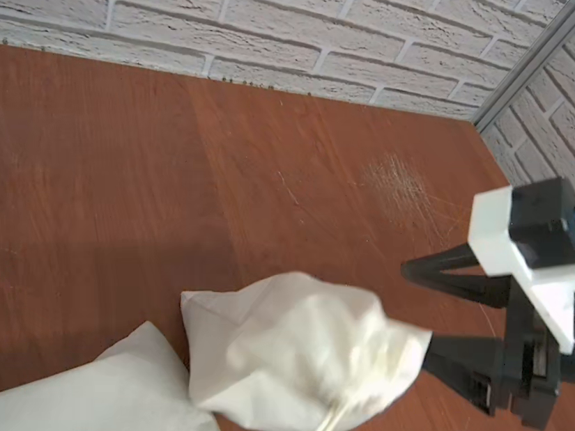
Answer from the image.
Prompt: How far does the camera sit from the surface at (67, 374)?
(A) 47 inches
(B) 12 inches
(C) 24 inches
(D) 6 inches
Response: B

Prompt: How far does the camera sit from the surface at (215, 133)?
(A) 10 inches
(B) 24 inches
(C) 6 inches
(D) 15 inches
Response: B

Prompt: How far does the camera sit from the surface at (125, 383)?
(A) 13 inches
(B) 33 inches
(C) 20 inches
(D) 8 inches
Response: A

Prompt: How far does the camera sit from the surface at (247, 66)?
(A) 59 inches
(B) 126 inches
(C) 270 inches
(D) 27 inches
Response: D

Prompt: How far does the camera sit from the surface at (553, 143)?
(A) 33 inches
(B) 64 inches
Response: A

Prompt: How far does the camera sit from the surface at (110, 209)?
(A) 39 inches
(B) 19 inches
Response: B

